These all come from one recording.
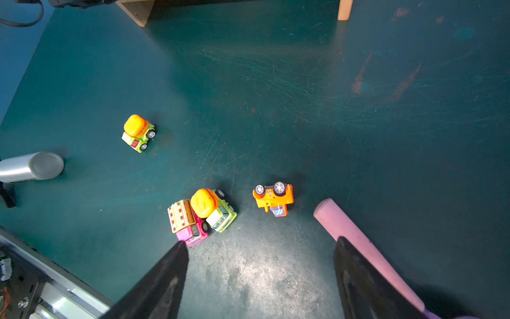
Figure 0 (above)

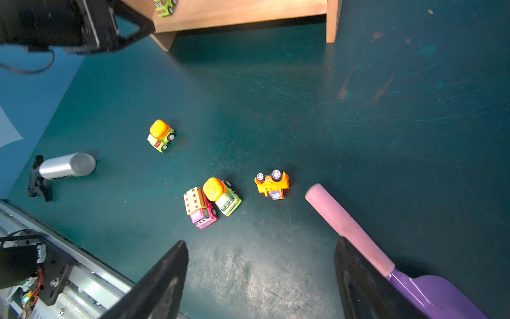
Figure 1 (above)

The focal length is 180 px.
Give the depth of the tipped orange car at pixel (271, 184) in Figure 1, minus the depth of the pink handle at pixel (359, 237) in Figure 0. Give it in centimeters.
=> 6.6 centimetres.
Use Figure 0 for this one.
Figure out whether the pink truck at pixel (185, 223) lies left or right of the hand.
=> Left.
